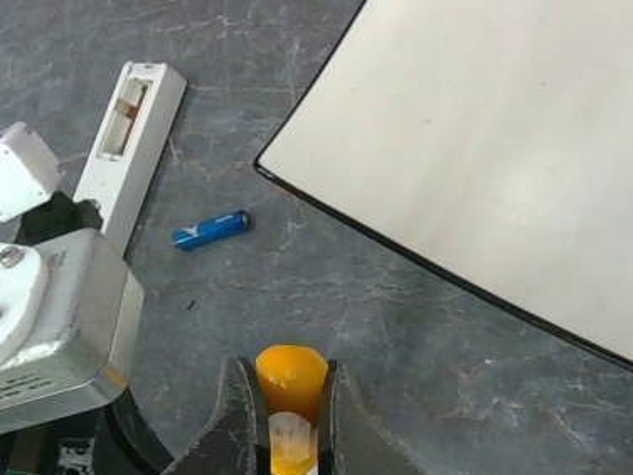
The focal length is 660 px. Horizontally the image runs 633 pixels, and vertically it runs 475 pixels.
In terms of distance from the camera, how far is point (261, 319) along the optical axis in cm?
31.0

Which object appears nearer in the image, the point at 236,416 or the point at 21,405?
the point at 236,416

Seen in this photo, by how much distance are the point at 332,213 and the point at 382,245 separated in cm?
2.7

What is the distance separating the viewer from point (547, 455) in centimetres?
23.4

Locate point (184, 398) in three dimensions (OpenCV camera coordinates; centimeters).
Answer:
(-6.5, 7.9, 31.6)

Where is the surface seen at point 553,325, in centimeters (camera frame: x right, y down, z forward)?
(8.4, 3.1, 23.1)

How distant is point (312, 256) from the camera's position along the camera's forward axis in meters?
0.309

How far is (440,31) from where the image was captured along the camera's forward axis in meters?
0.304

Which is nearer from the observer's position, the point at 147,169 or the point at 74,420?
the point at 74,420

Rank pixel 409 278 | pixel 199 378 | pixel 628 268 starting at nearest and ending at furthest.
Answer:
pixel 628 268 < pixel 409 278 < pixel 199 378

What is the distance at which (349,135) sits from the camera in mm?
303

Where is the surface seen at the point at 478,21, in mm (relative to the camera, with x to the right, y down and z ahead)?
(71, -94, 298)

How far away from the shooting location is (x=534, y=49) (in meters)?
0.282

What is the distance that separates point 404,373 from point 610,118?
0.416ft

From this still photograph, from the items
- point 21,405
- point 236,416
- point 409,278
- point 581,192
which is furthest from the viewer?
point 409,278

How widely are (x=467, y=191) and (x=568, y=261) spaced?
0.051 metres

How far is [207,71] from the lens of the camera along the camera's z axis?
15.08 inches

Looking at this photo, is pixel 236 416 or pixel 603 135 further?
pixel 603 135

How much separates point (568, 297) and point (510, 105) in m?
0.087

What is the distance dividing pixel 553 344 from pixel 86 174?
0.263 metres

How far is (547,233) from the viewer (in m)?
0.251

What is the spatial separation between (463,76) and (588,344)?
13.0 centimetres

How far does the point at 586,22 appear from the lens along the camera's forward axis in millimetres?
275
